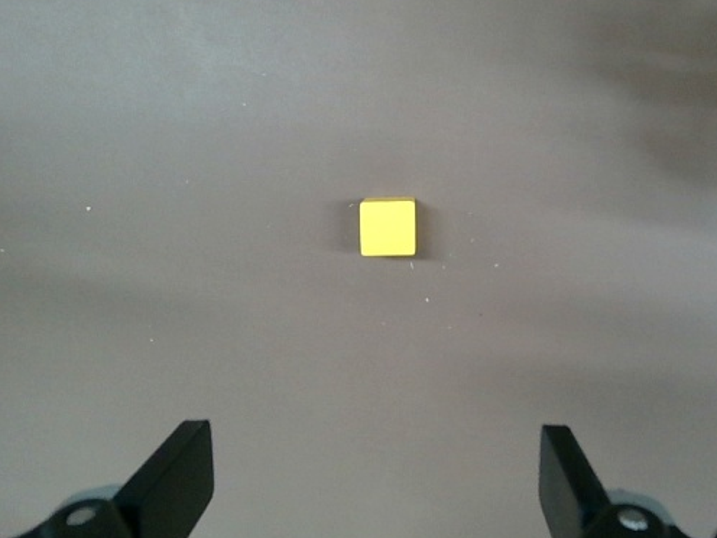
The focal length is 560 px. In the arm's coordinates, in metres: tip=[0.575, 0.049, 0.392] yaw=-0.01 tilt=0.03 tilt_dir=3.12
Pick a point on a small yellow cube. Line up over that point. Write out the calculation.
Small yellow cube: pixel (388, 219)
Going straight down, the gripper lands at: (415, 248)
Error right in the picture ≈ -0.023 m
Error up in the picture ≈ 0.034 m
Picture right, in the arm's axes = (cos(yaw), sin(yaw)) = (cos(-0.01), sin(-0.01)) = (1.000, -0.010)
Picture up, in the arm's axes = (-sin(yaw), cos(yaw)) = (0.010, 1.000)
Move = error right × picture right + error up × picture up = -0.023 × (1.000, -0.010) + 0.034 × (0.010, 1.000) = (-0.023, 0.034) m
Target = tip + move = (0.575, 0.049) + (-0.023, 0.034) = (0.552, 0.083) m
Distance to move = √((-0.023)² + 0.034²) = 0.041 m
Lined up before the move (within 0.02 m)? 0.041 ≥ 0.02, so no
